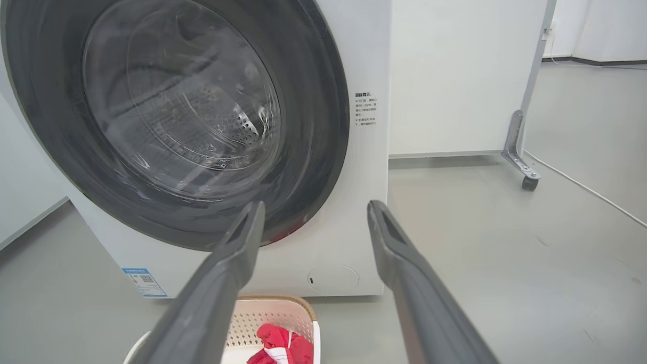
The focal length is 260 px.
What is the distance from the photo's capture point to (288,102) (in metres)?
0.387

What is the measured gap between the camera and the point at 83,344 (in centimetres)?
59.9

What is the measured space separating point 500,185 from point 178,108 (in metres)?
1.087

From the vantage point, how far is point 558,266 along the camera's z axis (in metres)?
0.643

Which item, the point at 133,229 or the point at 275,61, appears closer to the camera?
the point at 275,61

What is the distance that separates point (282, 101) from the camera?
0.389 metres

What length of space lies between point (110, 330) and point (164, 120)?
0.585 metres

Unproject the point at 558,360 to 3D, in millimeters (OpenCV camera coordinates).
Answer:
(448, 338, 452)

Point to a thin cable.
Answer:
(597,195)

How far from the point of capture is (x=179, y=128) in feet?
1.512

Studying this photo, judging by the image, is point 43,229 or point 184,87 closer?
point 184,87

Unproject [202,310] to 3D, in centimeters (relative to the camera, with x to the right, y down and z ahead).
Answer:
(-2.9, 3.1, 6.1)

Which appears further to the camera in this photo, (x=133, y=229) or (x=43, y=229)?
(x=43, y=229)

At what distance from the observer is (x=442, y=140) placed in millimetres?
1071

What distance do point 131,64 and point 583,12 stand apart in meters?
3.414

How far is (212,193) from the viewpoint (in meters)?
0.478

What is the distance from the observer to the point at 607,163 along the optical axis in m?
1.038

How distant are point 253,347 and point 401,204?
0.683 m

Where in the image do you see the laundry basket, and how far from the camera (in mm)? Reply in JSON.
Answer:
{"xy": [266, 312], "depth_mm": 493}
